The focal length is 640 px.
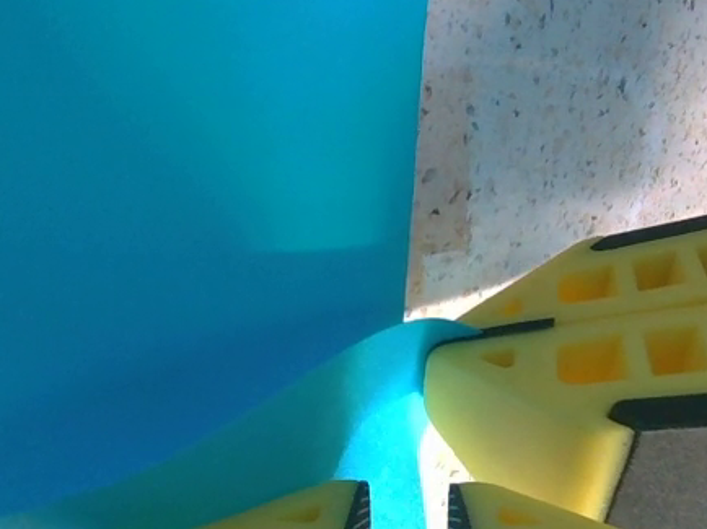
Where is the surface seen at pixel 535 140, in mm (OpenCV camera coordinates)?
(40, -27, 137)

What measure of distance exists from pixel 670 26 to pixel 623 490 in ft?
0.42

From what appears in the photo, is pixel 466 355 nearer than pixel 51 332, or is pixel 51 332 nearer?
pixel 51 332

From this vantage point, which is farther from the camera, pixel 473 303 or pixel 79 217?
pixel 473 303

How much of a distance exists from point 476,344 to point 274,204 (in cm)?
4.0

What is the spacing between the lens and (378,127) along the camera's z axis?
10.6cm

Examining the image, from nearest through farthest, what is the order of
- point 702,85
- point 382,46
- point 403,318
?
1. point 382,46
2. point 403,318
3. point 702,85

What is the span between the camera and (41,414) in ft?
0.28

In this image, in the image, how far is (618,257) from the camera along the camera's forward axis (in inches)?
4.42

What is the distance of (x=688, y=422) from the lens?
75mm

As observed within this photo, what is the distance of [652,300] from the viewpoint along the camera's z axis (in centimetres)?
9.8

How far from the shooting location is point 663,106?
0.17m

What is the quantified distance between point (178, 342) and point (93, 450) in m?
0.02

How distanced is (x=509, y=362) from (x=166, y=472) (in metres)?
0.05

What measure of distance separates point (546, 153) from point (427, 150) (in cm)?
3.9

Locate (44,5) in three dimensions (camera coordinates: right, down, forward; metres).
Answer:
(-0.033, -0.028, 0.070)

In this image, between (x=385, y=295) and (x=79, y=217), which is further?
(x=385, y=295)

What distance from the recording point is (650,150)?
6.89 inches

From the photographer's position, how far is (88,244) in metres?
0.08

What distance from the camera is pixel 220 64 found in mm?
85

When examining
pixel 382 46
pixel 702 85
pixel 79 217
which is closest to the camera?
pixel 79 217

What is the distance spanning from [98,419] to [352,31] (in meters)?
0.07

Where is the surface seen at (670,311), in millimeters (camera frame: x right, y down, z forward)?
(49, 7, 94)
